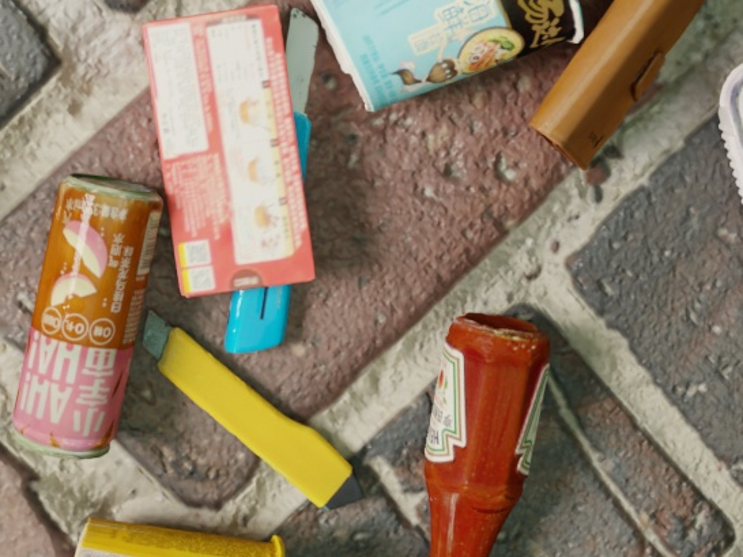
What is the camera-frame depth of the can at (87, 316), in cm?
67.9
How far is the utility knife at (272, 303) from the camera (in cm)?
70.9
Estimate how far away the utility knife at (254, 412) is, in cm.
72.4
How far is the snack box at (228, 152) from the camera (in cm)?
68.6
